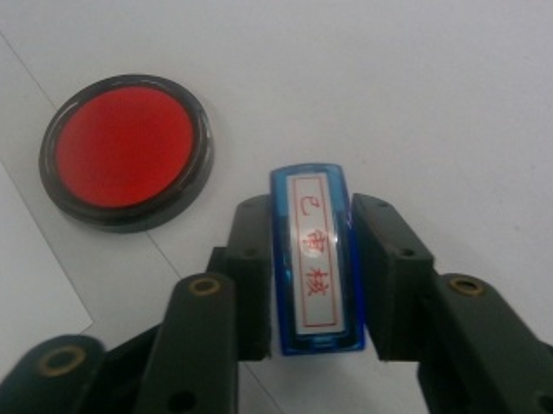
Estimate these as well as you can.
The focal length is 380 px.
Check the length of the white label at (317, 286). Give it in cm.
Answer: 4.0
